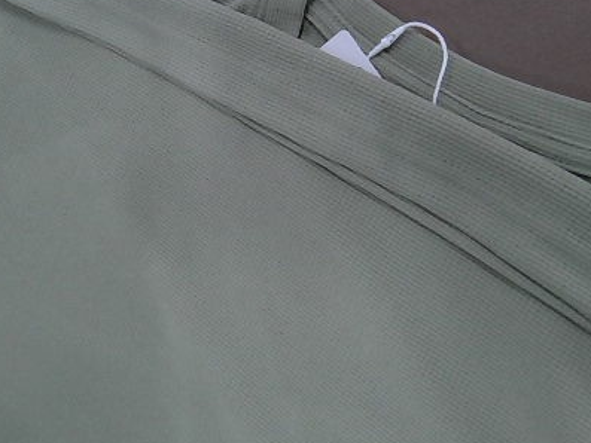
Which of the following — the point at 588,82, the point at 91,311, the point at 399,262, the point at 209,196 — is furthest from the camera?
the point at 91,311

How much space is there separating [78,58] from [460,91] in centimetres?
19.3

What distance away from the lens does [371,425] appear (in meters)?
0.307

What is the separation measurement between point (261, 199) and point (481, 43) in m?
0.116

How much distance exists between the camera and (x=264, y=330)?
0.321m

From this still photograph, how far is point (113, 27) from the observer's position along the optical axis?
0.338 meters

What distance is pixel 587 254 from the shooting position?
0.911 ft

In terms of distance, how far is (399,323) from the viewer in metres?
0.302

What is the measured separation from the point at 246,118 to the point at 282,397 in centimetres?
13.0

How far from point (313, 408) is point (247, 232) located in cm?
8.4

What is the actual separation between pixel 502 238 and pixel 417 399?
0.077 m

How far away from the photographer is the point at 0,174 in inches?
14.44

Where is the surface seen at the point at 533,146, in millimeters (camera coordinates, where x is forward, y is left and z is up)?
(282, -95, 30)

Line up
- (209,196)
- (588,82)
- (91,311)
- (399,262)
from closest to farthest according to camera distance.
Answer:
1. (588,82)
2. (399,262)
3. (209,196)
4. (91,311)

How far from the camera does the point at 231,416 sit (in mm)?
329

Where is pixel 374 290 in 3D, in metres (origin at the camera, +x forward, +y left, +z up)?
(0.304, -0.034, -0.030)

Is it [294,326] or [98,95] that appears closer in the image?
[294,326]

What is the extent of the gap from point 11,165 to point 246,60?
0.147 metres

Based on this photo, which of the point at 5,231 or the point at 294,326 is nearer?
the point at 294,326

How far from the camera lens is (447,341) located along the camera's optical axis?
0.296 meters

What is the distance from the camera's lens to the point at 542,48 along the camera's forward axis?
278 millimetres

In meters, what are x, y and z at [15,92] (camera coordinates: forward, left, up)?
(0.360, 0.151, 0.070)

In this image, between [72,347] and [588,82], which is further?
[72,347]
